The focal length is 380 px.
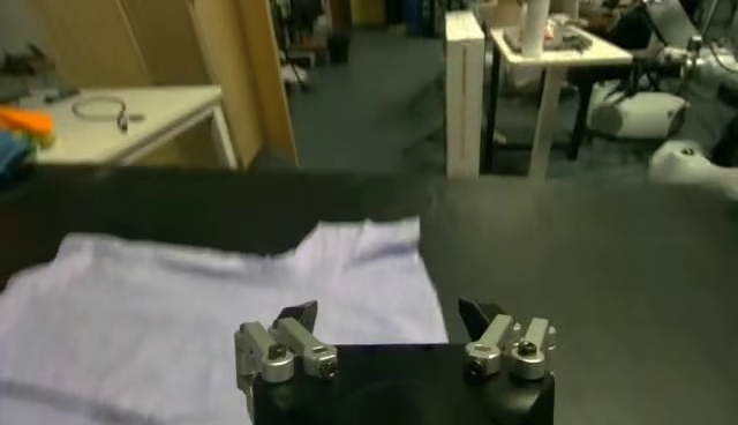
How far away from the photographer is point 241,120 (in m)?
2.273

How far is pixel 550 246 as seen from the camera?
0.475 meters

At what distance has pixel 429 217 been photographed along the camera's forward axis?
54.9cm

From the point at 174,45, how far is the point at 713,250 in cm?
228.2

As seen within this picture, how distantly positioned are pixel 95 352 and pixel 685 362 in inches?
22.12

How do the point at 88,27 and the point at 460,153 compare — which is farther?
the point at 88,27

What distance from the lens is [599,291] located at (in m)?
0.409

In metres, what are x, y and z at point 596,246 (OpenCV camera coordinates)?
(0.279, 0.034, 0.467)

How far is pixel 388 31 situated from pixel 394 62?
7.328 ft

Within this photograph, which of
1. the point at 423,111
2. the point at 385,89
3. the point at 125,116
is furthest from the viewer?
the point at 385,89

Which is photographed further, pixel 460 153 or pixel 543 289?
pixel 460 153

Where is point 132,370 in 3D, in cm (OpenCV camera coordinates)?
(-23.2, 14.6, 36.4)

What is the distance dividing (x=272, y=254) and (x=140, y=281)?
0.164m

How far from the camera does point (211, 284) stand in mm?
463

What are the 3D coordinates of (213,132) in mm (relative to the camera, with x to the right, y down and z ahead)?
(-554, -304, 1331)

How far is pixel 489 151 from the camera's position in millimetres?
2293

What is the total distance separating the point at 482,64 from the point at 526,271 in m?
0.912

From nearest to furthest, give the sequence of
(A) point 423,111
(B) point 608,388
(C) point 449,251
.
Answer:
(B) point 608,388
(C) point 449,251
(A) point 423,111

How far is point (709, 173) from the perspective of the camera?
1544 millimetres

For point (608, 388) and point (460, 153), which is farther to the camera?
point (460, 153)

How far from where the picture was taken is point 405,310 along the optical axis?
1.340 ft

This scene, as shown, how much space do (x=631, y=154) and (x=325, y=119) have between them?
2.233 m

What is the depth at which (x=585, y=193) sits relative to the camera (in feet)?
1.846
